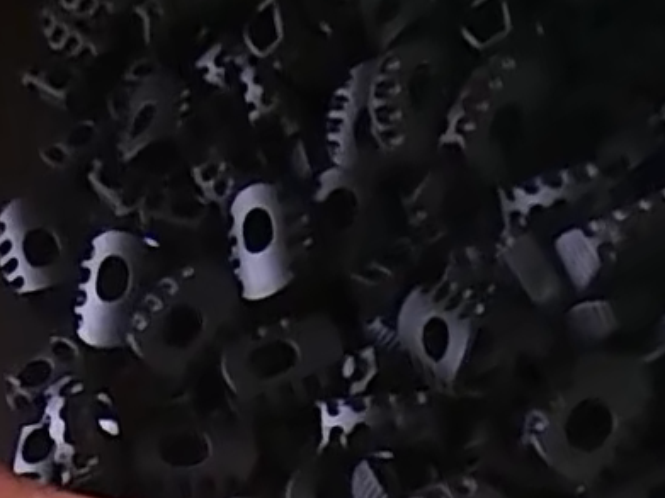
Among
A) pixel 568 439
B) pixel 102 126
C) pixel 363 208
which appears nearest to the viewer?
pixel 568 439

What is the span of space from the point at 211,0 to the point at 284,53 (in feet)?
0.080

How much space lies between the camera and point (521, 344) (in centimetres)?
17.3

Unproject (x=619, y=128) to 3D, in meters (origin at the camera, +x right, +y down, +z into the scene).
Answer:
(0.049, -0.021, 0.185)

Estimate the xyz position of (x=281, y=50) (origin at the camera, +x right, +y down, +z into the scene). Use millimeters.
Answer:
(-9, -36, 194)

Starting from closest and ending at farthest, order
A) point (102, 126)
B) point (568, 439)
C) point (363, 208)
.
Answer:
point (568, 439) → point (363, 208) → point (102, 126)

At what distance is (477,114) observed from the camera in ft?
0.585

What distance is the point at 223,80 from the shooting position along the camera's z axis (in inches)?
8.30

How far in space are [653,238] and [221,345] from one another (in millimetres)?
72

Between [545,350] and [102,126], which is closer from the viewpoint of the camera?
[545,350]

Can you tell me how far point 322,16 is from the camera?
0.657 ft

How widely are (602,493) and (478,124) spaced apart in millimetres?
61

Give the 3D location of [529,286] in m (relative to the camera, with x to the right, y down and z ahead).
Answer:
(0.032, 0.006, 0.175)

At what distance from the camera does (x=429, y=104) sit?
18.4cm

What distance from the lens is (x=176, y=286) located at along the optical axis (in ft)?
0.607

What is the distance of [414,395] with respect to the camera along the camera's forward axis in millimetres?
169

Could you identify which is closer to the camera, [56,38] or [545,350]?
[545,350]

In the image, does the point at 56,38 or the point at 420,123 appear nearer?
the point at 420,123

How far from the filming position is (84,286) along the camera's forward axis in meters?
0.192

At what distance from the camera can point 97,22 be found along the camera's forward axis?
216mm

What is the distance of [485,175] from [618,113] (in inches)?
1.01

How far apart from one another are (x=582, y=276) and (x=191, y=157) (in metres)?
0.073
